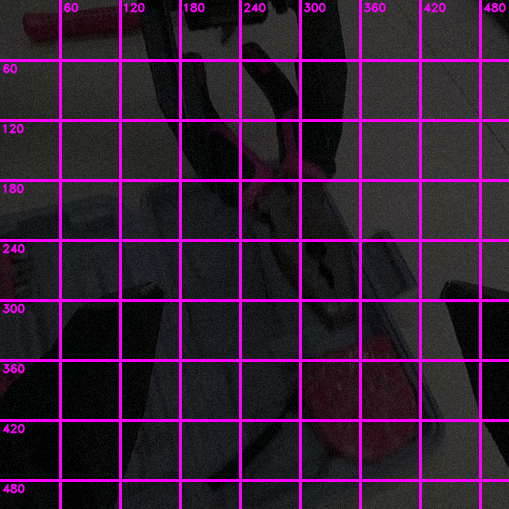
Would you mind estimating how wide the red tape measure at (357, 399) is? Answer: 5.8 centimeters
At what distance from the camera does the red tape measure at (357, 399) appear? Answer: 21.5 centimeters
